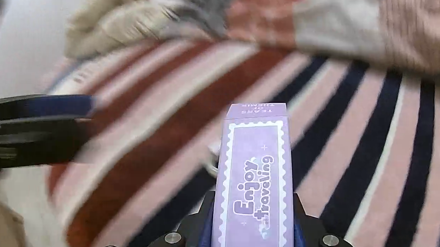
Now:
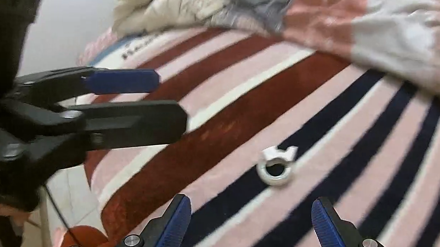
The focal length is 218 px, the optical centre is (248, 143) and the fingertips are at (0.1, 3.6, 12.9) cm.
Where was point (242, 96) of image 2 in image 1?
[185, 99]
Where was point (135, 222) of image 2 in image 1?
[94, 239]
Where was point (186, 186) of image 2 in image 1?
[138, 194]
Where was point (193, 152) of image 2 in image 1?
[143, 160]
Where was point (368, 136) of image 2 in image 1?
[323, 116]
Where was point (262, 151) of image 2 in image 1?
[209, 149]
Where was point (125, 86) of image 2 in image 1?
[57, 110]
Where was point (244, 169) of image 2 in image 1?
[192, 169]
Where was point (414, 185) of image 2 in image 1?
[383, 157]
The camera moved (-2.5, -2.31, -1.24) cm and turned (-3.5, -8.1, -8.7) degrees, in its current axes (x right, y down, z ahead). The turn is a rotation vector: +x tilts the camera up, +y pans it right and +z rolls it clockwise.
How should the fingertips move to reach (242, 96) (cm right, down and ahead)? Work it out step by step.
Match in image 1: (185, 99)
Lens distortion: too large to triangulate
Estimated depth ≈ 33.0 cm
Right of the camera ≈ -1.0 cm
Down from the camera ≈ -7.3 cm
From the fingertips = (right, down, depth) − fingertips = (-1.0, -7.3, 33.0) − (0.1, 3.6, 12.9) = (-1.1, -10.9, 20.1) cm
Would the fingertips close on that exact spot? no
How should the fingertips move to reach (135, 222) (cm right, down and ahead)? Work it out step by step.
Match in image 1: (94, 239)
Lens distortion: too large to triangulate
Estimated depth ≈ 22.6 cm
Right of the camera ≈ -13.8 cm
Down from the camera ≈ 9.5 cm
From the fingertips = (right, down, depth) − fingertips = (-13.8, 9.5, 22.6) − (0.1, 3.6, 12.9) = (-13.9, 5.9, 9.7) cm
Would the fingertips close on that exact spot? no
